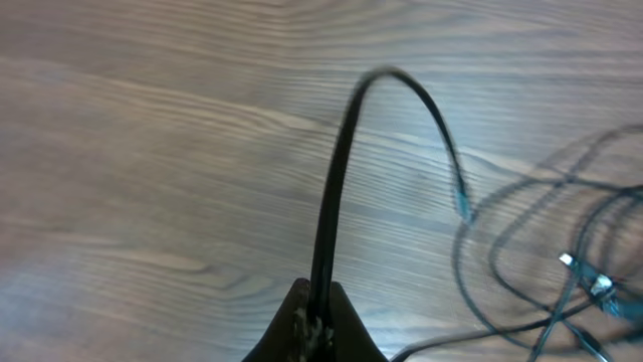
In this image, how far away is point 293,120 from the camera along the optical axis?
311 mm

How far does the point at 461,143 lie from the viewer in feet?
0.980

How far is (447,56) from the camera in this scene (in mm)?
296

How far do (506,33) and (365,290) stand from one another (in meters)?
0.269

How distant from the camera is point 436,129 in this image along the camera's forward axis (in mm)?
300

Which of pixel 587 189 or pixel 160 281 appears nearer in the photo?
pixel 587 189

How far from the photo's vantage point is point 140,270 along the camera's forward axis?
0.332 m

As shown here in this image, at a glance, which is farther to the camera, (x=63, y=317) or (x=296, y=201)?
(x=63, y=317)

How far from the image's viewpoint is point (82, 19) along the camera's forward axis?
1.065 feet

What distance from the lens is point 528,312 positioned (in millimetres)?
301

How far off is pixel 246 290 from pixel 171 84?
0.707 ft

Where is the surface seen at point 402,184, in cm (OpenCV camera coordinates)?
(7.4, 0.3, 30.5)

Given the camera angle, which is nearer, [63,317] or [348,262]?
[348,262]

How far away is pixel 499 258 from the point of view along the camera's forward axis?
0.987ft

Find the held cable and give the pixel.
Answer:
(337, 181)

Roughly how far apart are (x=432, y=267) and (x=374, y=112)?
156mm

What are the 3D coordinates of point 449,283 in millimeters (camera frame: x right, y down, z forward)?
(119, 95, 306)

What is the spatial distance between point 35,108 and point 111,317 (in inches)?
9.05
